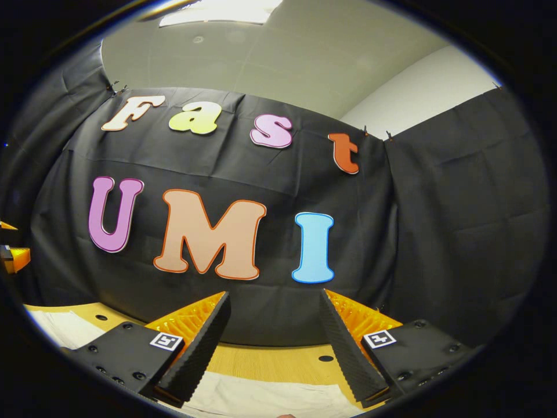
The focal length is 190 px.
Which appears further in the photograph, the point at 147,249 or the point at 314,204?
the point at 314,204

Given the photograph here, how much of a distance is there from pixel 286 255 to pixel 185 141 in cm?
57.6

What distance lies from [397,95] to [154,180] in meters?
1.838

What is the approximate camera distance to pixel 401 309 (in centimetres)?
63.1

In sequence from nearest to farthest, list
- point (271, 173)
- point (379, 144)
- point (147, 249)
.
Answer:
point (147, 249) < point (271, 173) < point (379, 144)

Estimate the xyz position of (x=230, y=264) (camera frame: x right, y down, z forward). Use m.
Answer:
(-0.146, 0.192, 0.531)

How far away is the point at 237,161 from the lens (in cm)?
60.6

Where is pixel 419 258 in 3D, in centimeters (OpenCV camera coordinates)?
(67.0, 25.6, 66.2)

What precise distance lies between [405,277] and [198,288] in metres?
0.903

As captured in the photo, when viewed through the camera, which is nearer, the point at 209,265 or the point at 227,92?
the point at 209,265

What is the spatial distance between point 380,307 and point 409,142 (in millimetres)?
1019

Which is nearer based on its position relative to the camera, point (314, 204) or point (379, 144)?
point (314, 204)

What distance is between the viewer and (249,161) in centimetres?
62.1

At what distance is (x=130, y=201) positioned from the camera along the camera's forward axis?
0.472 metres

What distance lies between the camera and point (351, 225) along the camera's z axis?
720 millimetres

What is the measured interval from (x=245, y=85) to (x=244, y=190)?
147.2cm

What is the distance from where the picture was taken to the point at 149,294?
0.448 meters

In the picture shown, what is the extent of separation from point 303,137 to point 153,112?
68.0cm

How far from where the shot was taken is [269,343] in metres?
0.514

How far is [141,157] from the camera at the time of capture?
1.667 ft

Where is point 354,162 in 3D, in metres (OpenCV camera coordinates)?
(0.372, -0.258, 0.836)

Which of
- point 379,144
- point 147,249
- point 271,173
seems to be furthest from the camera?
point 379,144

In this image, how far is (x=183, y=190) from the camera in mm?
526
